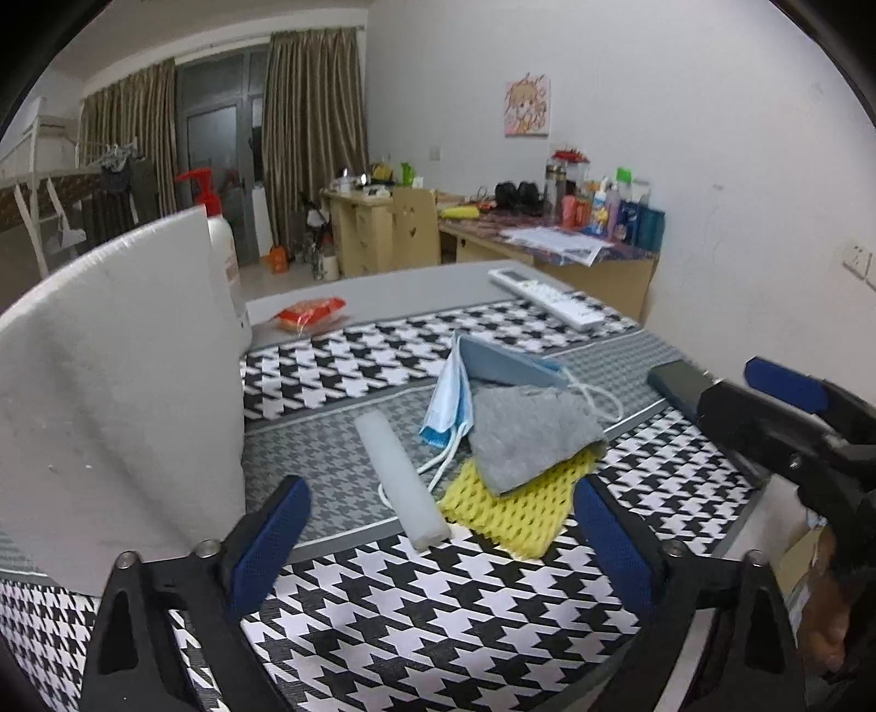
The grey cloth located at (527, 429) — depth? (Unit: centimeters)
Approximately 19.3 centimetres.
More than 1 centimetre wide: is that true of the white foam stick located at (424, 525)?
Yep.
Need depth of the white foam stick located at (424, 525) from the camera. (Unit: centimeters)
Approximately 16.2 centimetres.
